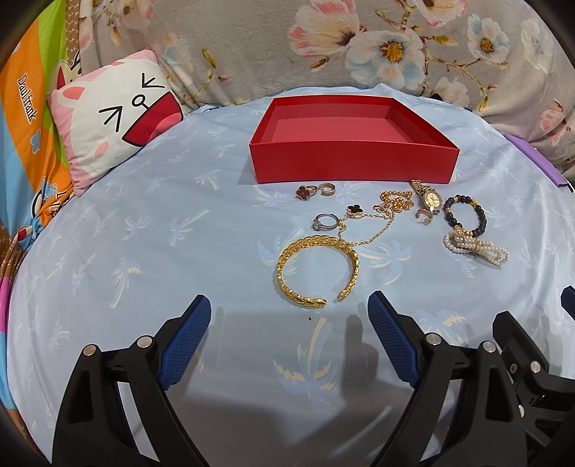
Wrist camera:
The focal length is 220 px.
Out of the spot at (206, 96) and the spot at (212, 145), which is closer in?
spot at (212, 145)
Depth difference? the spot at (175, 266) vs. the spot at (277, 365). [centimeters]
5.9
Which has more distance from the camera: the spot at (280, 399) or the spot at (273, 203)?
spot at (273, 203)
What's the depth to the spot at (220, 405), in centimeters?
9.5
